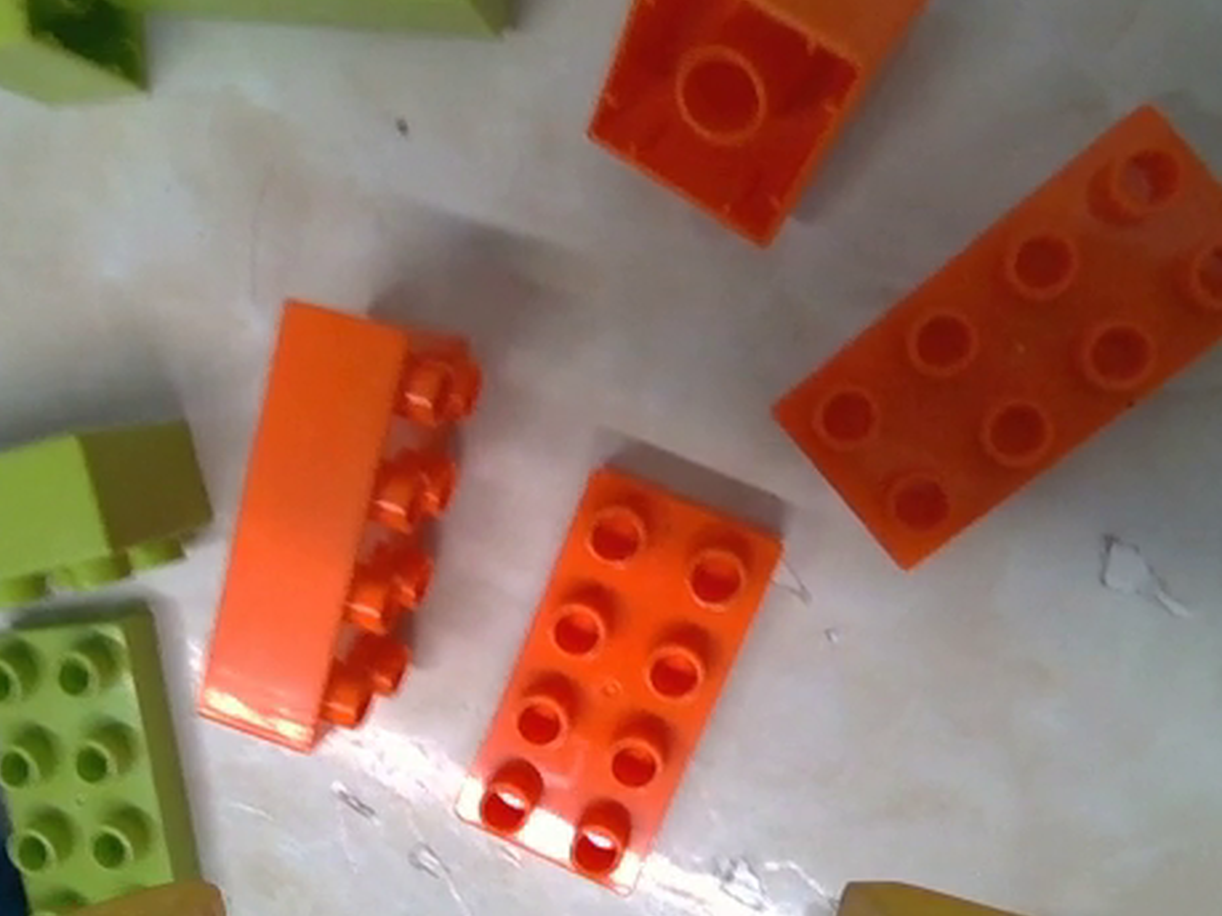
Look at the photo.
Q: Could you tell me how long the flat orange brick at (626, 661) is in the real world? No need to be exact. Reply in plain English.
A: I make the flat orange brick at (626, 661) about 6 cm.
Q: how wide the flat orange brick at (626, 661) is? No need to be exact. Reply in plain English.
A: The flat orange brick at (626, 661): about 3 cm.
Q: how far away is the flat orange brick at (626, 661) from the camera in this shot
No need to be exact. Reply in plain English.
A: It's 16 cm away.
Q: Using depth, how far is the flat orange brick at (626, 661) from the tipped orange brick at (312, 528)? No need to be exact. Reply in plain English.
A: They're about 5 cm apart.
